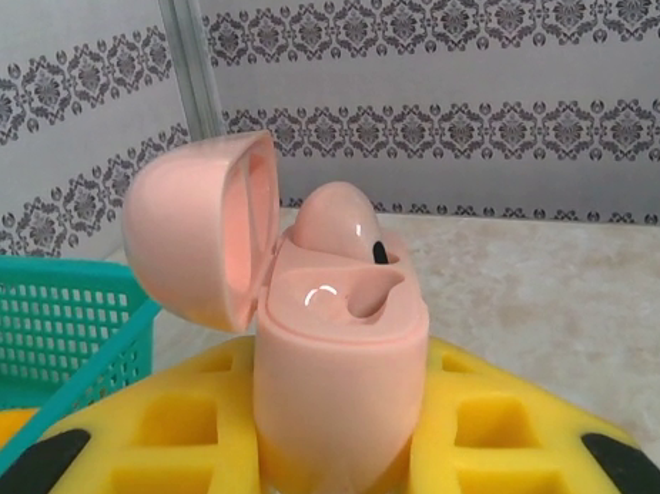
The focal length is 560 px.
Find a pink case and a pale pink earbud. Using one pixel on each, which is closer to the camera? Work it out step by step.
Pink case: at (341, 355), depth ≈ 5.8 cm
Pale pink earbud: at (337, 219), depth ≈ 8.5 cm
Comparison: 5.8 < 8.5
Closer to the camera: pink case
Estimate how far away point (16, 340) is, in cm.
43.8
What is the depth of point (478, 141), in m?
0.671
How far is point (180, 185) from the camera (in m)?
0.066
